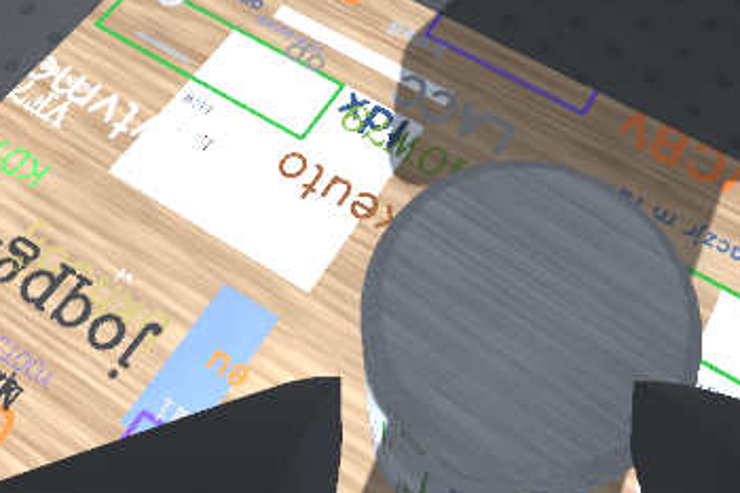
Operator: Tell me the sideways distance I'd have to cover to line up with the can.
Robot: Right: 0.007 metres
Operator: Report the distance the can lies ahead of the fingertips along the gripper's heading.
A. 0.039 metres B. 0.013 metres C. 0.023 metres D. 0.069 metres
Robot: B
